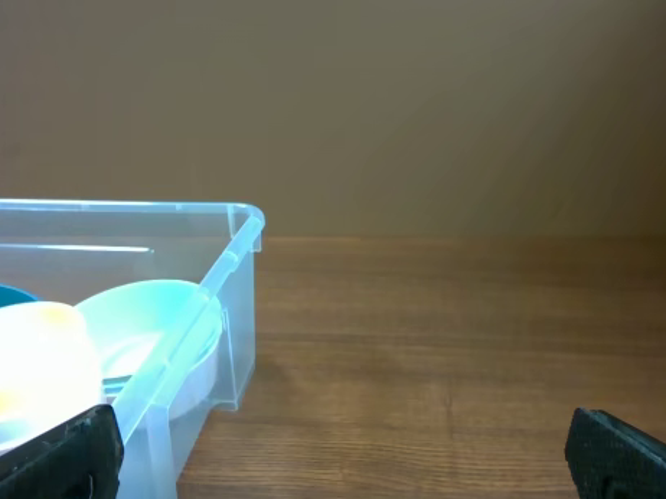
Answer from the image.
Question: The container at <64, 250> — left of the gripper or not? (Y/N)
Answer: Y.

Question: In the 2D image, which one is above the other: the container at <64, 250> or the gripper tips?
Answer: The container at <64, 250> appears above the gripper tips in the 2D image.

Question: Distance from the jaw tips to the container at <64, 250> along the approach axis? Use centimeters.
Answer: Estimated 28.4 cm.

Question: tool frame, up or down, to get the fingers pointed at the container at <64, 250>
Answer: Shift down.

